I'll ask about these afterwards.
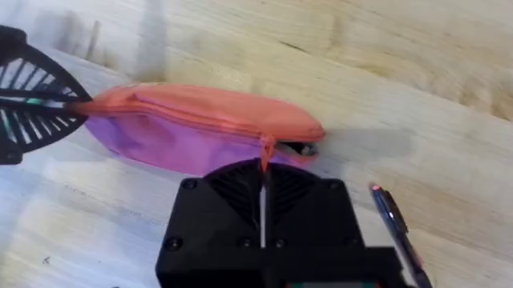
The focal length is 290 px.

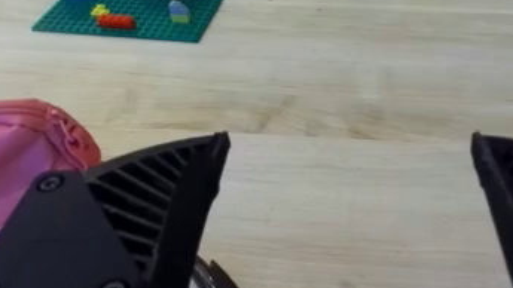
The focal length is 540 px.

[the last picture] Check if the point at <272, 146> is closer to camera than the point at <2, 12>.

Yep

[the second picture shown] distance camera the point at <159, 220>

Roughly 14.6 cm.

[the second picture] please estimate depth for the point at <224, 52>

Somewhere near 48.7 cm.

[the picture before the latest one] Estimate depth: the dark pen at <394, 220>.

Close to 29.9 cm.

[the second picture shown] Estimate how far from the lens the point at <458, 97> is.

That's 41.4 cm.

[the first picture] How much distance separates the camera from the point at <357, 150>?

Around 30.9 cm.

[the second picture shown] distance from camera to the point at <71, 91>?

Roughly 46.9 cm.

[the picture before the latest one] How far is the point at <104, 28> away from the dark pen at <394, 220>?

Roughly 37.3 cm in a straight line.

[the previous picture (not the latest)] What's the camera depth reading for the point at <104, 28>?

32.3 cm.

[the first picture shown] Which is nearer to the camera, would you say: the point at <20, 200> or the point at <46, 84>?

The point at <46, 84> is closer to the camera.

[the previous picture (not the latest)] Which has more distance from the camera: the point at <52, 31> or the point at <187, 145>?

The point at <52, 31> is farther.

